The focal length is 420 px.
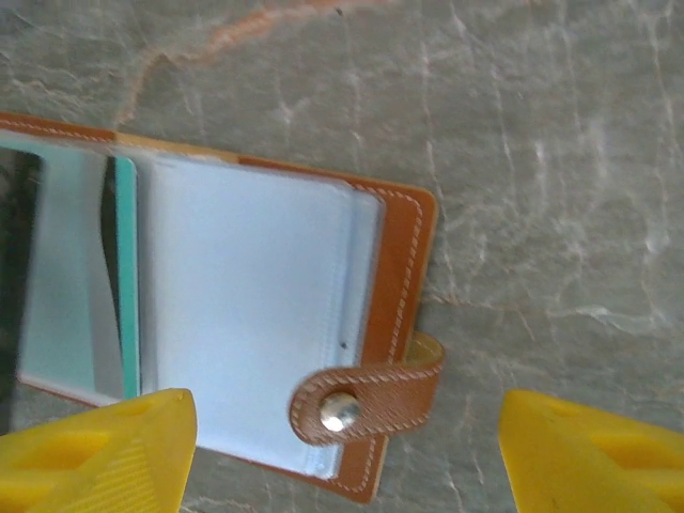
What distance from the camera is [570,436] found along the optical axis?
6.9 cm

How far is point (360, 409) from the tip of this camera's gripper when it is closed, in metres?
0.008

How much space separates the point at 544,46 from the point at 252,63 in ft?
0.248

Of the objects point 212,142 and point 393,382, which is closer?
point 393,382

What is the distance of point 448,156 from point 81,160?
11.1 cm

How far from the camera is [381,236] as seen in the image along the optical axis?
0.369 ft

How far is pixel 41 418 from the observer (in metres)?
0.176

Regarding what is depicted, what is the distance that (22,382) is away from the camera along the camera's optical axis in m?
0.165

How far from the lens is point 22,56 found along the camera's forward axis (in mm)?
135

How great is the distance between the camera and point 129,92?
128 millimetres

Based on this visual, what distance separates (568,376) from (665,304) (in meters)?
0.031

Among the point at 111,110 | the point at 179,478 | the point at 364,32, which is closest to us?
the point at 179,478

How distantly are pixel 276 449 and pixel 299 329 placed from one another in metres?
0.045

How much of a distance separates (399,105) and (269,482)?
5.41 inches

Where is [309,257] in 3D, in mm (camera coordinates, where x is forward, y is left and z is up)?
(116, 10, -1)

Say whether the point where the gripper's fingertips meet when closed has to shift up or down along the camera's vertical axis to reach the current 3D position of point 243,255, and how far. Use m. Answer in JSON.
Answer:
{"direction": "up", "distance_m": 0.034}

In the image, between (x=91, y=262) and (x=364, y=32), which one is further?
(x=91, y=262)

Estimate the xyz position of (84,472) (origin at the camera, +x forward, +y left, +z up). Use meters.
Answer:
(0.059, 0.037, -0.031)

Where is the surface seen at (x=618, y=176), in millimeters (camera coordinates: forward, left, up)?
(101, -66, 18)

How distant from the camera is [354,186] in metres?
0.113

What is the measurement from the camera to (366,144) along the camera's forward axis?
0.374 ft

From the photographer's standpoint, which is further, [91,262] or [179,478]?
[91,262]

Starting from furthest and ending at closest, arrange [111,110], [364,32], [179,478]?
[111,110] > [364,32] > [179,478]

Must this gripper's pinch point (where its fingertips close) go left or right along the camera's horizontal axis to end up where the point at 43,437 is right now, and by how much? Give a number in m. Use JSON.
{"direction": "left", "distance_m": 0.051}

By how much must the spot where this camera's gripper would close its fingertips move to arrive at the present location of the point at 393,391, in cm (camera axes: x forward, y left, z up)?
(1.0, -1.1, 0.1)

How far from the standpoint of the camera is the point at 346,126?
11.4 cm

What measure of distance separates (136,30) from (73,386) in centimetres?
12.6
